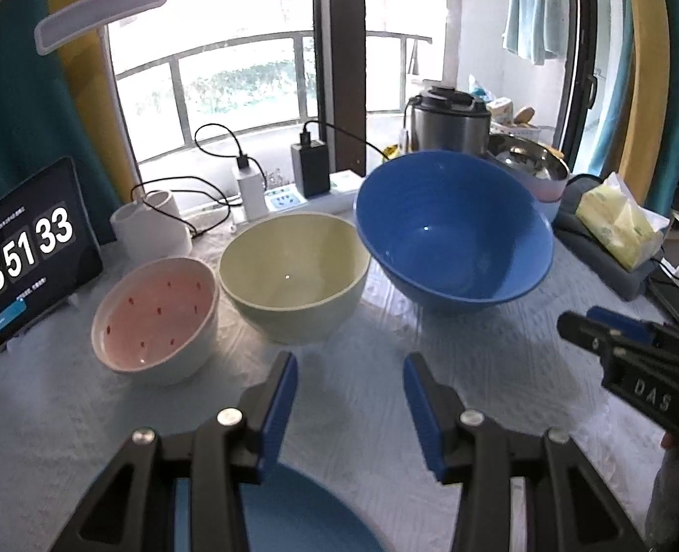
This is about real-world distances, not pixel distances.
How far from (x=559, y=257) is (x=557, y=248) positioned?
1.9cm

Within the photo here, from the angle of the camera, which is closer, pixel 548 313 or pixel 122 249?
pixel 548 313

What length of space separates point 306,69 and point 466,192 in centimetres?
181.6

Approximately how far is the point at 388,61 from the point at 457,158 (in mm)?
2077

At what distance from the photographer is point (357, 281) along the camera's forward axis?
19.8cm

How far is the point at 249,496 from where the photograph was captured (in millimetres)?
139

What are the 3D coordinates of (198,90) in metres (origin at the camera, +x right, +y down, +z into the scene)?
(-0.856, -1.127, 1.416)

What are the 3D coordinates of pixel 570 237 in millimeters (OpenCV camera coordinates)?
(309, -55, 314)

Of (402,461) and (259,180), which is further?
(259,180)

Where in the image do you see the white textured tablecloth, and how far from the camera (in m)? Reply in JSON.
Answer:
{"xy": [448, 343], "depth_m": 0.234}

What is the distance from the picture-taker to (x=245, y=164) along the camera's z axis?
12.93 inches

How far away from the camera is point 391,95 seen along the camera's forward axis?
1931mm

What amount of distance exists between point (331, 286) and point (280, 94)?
182.4 cm

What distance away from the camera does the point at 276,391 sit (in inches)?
3.60

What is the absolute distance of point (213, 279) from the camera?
0.718 ft

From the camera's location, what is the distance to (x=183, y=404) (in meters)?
0.197

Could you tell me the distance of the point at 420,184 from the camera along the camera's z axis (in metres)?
0.274

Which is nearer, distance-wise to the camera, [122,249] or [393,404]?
[393,404]
